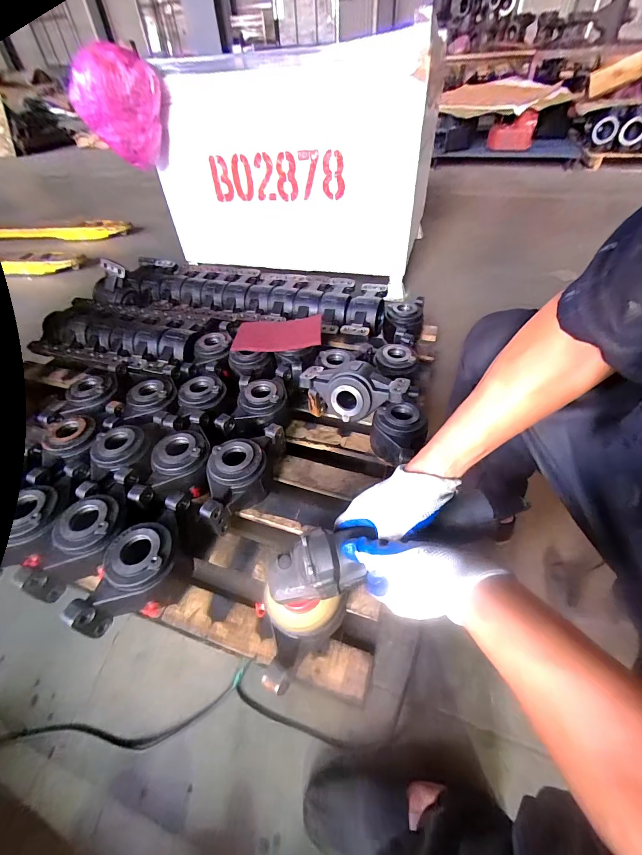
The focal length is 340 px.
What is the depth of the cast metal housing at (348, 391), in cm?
75.0
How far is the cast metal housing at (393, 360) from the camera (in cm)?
85.3
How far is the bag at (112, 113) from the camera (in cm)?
105.8
